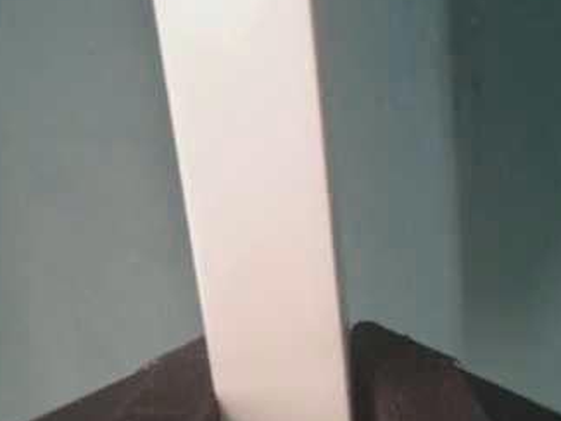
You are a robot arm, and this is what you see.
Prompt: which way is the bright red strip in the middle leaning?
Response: the strip in the middle isn't red, it's a pale pinkish white, and its top leans to the left.

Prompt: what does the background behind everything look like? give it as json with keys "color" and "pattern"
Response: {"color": "grayish teal", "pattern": "mostly plain"}

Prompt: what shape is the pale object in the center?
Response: it's a long, straight-sided rectangular strip.

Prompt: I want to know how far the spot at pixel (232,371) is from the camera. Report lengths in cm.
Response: 12.2

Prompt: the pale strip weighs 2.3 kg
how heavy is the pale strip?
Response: it weighs 2.3 kg.

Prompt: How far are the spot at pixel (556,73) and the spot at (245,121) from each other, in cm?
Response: 15.6

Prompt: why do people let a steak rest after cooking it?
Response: resting lets the juices settle back into the meat so fewer run out when you cut it.

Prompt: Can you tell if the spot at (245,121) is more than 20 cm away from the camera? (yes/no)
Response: no

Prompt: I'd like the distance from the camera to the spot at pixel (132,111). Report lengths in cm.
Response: 26.2

